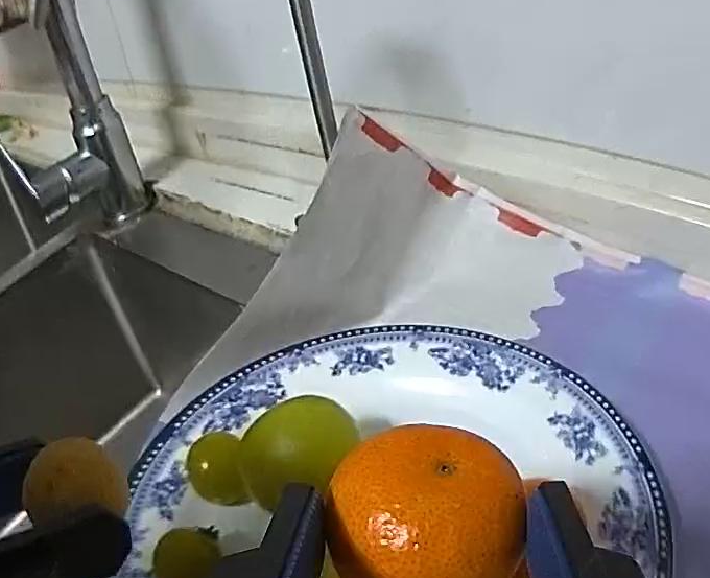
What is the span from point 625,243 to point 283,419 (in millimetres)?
209

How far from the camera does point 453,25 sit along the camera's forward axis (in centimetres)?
33.8

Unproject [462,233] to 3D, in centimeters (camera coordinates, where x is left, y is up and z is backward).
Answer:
(-6.0, 3.1, -35.7)

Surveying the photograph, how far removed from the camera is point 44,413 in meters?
0.424

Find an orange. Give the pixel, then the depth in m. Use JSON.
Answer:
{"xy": [427, 519], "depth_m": 0.111}

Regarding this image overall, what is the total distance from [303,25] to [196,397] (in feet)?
0.590

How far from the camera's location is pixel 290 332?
32.6cm

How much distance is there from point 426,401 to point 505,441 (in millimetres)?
42

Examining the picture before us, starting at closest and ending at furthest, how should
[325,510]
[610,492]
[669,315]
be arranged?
[325,510] → [610,492] → [669,315]

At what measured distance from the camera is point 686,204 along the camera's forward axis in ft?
0.978

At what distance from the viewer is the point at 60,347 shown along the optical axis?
453 mm

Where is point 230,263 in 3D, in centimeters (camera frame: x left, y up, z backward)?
(8.7, 1.8, -44.4)

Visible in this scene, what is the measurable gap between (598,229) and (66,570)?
304mm

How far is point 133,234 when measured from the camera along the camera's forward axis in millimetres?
511

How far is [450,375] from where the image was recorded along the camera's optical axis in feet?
0.941

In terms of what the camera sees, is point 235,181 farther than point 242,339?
Yes

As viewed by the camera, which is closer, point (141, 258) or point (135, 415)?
point (135, 415)

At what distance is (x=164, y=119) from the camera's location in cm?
57.9
